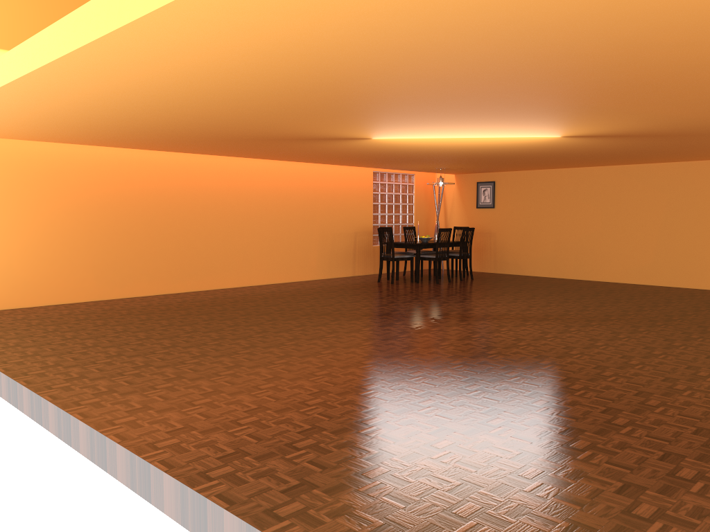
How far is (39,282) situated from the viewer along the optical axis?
6607mm

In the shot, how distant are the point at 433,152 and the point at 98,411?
509 cm

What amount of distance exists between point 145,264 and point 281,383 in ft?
14.6

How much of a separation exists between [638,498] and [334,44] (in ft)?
6.97

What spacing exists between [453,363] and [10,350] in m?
3.17

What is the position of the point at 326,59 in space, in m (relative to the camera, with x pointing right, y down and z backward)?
(-0.13, -0.97, -2.89)

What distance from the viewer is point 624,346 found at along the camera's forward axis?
4647 millimetres

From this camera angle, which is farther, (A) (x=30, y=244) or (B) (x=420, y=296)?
(B) (x=420, y=296)

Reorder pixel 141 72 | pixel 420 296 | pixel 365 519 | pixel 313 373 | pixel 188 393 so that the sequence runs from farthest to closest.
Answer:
pixel 420 296, pixel 313 373, pixel 188 393, pixel 141 72, pixel 365 519

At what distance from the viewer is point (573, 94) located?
12.2 ft

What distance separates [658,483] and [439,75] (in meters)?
2.14

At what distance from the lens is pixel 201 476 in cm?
231

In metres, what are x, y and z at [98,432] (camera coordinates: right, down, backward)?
(-1.17, 0.76, -2.79)

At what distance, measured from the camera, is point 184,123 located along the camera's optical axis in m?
4.93

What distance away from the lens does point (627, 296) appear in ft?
24.7

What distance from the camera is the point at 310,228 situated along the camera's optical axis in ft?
30.3

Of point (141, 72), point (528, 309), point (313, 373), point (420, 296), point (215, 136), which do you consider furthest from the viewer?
point (420, 296)

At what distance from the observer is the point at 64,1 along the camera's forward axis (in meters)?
6.62

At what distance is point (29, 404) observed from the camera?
11.4ft

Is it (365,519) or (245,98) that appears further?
(245,98)

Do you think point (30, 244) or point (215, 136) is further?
point (30, 244)

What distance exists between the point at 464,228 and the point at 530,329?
4.02 metres

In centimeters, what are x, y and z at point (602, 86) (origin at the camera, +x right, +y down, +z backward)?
(141, -102, -350)
